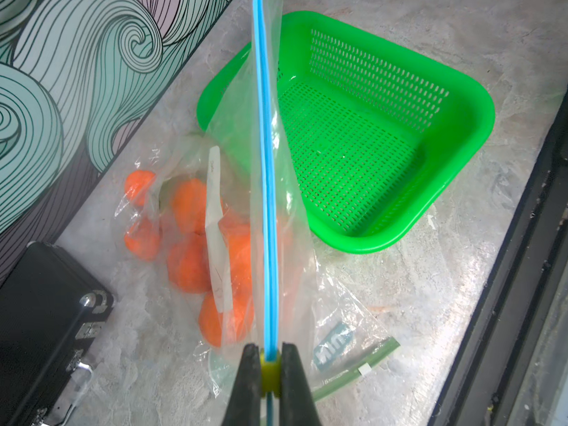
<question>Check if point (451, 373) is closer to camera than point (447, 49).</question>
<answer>Yes</answer>
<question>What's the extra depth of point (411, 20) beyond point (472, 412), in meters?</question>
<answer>0.203</answer>
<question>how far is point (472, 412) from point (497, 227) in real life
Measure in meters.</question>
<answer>0.217</answer>
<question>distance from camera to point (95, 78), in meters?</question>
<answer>0.475</answer>
